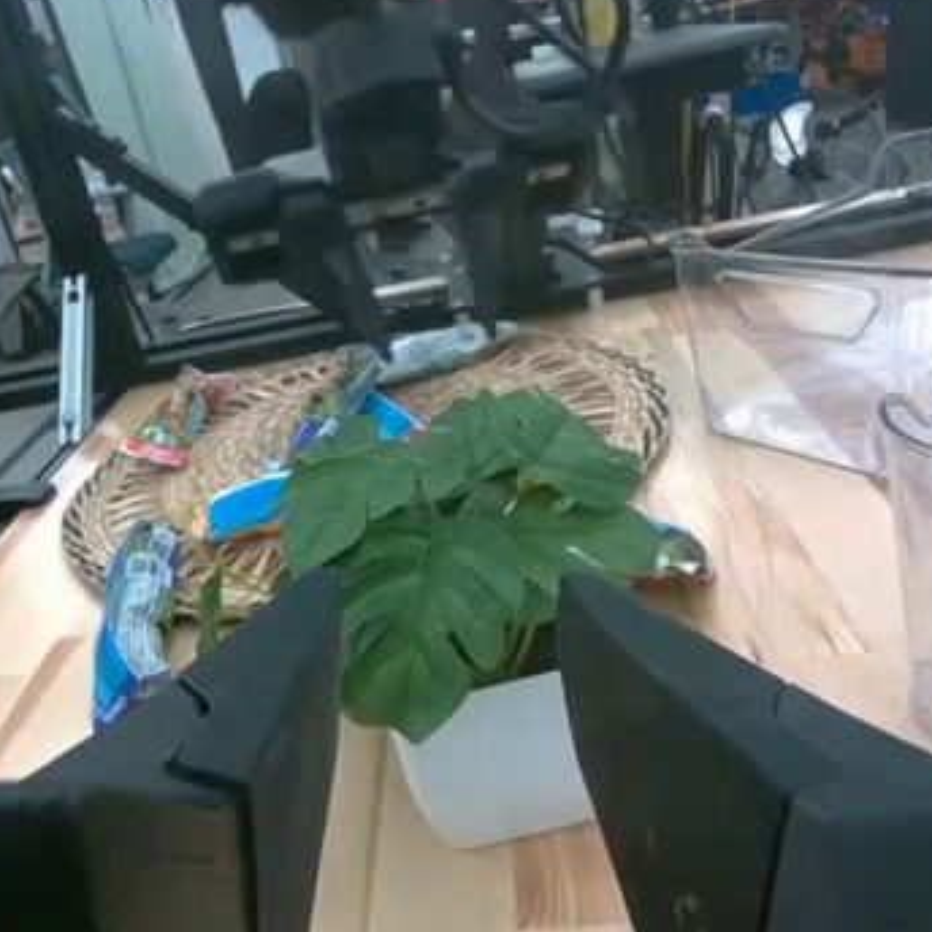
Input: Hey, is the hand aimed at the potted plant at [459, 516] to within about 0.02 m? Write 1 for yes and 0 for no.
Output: 0
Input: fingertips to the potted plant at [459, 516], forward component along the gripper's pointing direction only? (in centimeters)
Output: approx. 10.0 cm
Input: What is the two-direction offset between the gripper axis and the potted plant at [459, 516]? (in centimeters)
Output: 1.1 cm right, then 3.4 cm down
